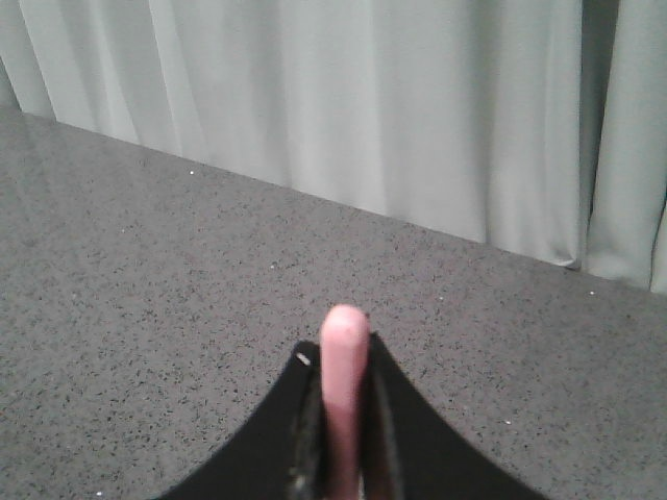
Prompt: Measured from the camera, is point (x=346, y=144) farther than point (x=248, y=452)?
Response: Yes.

Prompt: Measure how far point (x=418, y=225) and point (x=82, y=429) are from each other. No need to be exact. Spell it out.
Response: Thirty-seven centimetres.

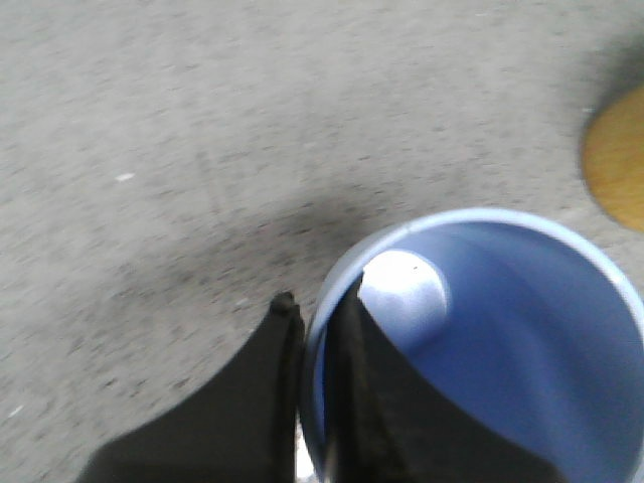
Prompt: Measured from the camera, is point (x=355, y=373) farther than point (x=464, y=121)?
Response: No.

Prompt: Measure how far point (x=464, y=121) and point (x=355, y=373) are from each other. No need to be exact. Spell it out.
Response: Twenty-two centimetres.

